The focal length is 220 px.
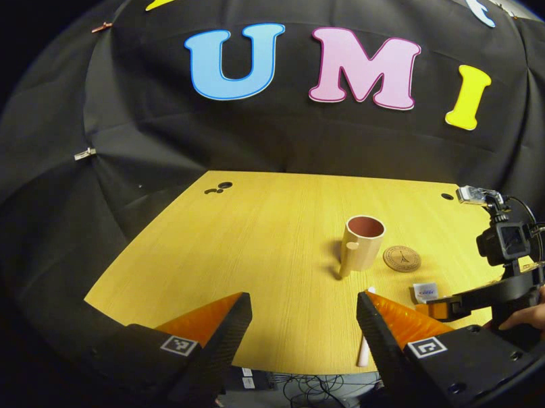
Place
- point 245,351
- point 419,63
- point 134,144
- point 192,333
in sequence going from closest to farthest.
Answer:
point 192,333, point 245,351, point 419,63, point 134,144

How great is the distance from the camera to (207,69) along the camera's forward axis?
558 mm

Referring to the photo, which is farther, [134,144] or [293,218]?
[134,144]

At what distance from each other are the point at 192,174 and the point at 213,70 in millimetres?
466

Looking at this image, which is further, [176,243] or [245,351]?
[176,243]

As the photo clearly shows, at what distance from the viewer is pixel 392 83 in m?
0.495

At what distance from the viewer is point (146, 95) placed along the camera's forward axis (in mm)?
626

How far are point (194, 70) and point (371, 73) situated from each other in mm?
570

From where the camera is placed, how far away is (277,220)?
1.839ft

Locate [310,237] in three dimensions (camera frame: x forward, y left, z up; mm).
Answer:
(497, -87, -91)

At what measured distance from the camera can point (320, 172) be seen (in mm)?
772

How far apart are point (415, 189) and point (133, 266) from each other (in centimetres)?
92.9

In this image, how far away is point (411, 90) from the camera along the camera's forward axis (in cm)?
49.0

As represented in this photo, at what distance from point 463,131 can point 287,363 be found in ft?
3.046

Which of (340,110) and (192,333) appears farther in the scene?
(340,110)

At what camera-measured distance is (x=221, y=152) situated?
2.546 feet

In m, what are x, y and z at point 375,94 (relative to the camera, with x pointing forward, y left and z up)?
(0.535, -0.304, 0.392)

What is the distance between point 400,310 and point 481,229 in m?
0.650

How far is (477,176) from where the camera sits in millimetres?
599

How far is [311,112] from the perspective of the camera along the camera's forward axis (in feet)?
2.050

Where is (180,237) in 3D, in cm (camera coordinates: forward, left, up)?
(51.2, 23.6, -9.6)

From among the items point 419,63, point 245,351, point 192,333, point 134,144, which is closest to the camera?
point 192,333

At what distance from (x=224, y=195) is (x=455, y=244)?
0.703m
